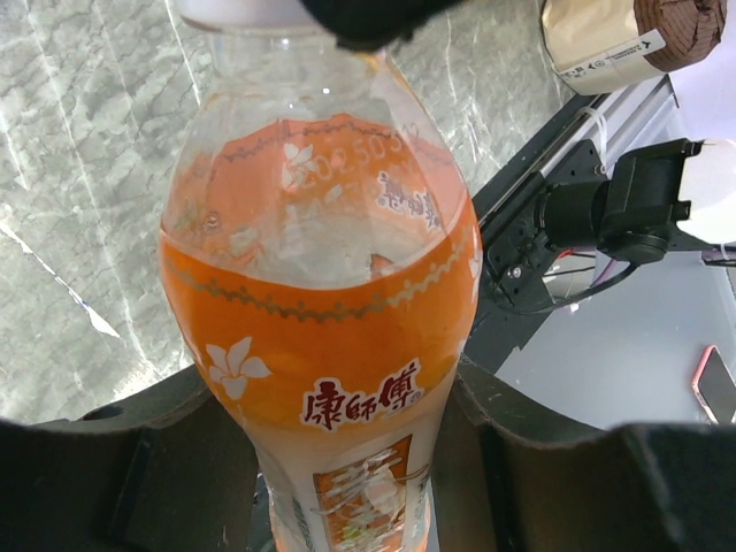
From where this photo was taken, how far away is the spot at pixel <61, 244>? 25.4 cm
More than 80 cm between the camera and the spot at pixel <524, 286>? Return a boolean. False
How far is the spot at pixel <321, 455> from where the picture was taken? 7.9 cm
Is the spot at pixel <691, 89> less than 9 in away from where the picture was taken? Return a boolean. False
